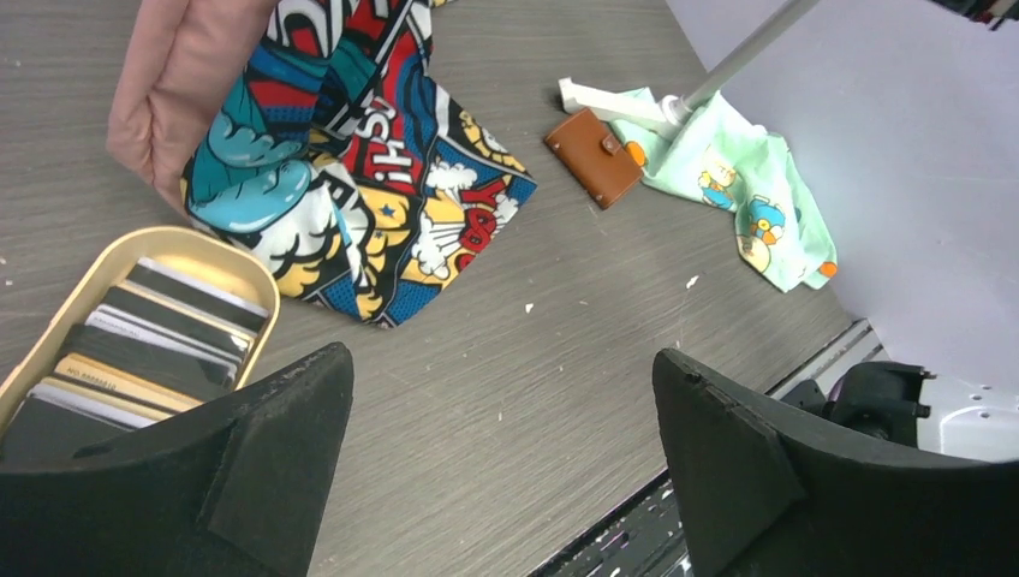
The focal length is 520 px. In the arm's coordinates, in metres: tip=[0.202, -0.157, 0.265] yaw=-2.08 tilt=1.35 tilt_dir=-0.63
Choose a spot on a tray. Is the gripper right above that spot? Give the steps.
Tray: pixel (106, 261)
Going straight down, the gripper lands at: (329, 461)
Gap right in the picture ≈ -0.149 m
Gap up in the picture ≈ 0.097 m
Picture right, in the arm's axes = (cos(yaw), sin(yaw)) = (cos(-2.08), sin(-2.08)) = (-0.487, -0.873)
Picture up, in the arm's axes = (-sin(yaw), cos(yaw)) = (0.873, -0.487)
Move = gap right × picture right + gap up × picture up = -0.149 × (-0.487, -0.873) + 0.097 × (0.873, -0.487) = (0.157, 0.083) m
New position = tip + move = (0.202, -0.157) + (0.157, 0.083) = (0.359, -0.074) m
Length of the move = √(0.157² + 0.083²) = 0.178 m
Lined up (within 0.02 m)? 0.178 ≥ 0.02, so no
